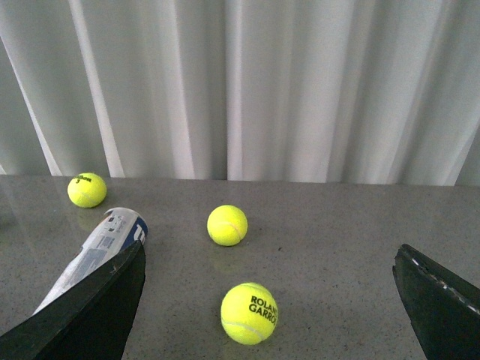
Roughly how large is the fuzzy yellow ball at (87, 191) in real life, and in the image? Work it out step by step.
Physical span ≈ 6.8 cm
Edges: (87, 172), (87, 207)
Span in pixels = 207 - 172 = 35 px
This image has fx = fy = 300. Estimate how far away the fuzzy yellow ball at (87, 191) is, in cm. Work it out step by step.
Depth = focal length · physical span / span in pixels = 300 · 6.8 / 35 = 58.3 cm
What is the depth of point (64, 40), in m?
0.569
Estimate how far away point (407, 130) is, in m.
0.631
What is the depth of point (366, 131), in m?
0.660
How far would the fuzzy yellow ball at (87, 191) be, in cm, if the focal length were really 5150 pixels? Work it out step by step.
Depth = focal length · physical span / span in pixels = 5150 · 6.8 / 35 = 1000.6 cm
